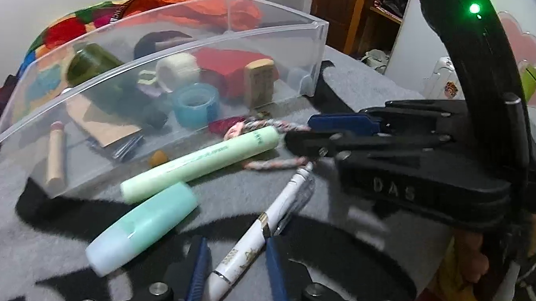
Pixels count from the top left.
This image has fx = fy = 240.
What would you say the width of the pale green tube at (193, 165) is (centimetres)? 1.5 cm
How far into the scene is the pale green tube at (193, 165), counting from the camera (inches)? 5.6 in
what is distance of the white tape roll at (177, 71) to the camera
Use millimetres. 134 mm
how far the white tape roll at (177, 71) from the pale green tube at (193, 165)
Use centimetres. 6.0 cm
